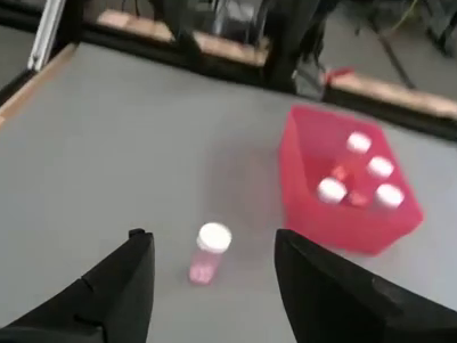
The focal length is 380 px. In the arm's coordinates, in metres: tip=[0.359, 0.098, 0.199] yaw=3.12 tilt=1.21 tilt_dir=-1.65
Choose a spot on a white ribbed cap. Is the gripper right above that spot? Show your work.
White ribbed cap: at (331, 189)
Going straight down, the gripper lands: below the image
Error right in the image ≈ 0.157 m
Error up in the image ≈ 0.211 m
Image right, in the arm's axes = (cos(yaw), sin(yaw)) = (cos(3.12), sin(3.12)) = (-1.000, 0.022)
Image up, in the arm's axes = (-sin(yaw), cos(yaw)) = (-0.022, -1.000)
Move = error right · image right + error up · image up = 0.157 · (-1.000, 0.022) + 0.211 · (-0.022, -1.000) = (-0.162, -0.208) m
Target = tip + move = (0.359, 0.098) + (-0.162, -0.208) = (0.197, -0.110) m
Distance to move = √((-0.162)² + (-0.208)²) = 0.264 m
Lined up (within 0.02 m)? 0.264 ≥ 0.02, so no
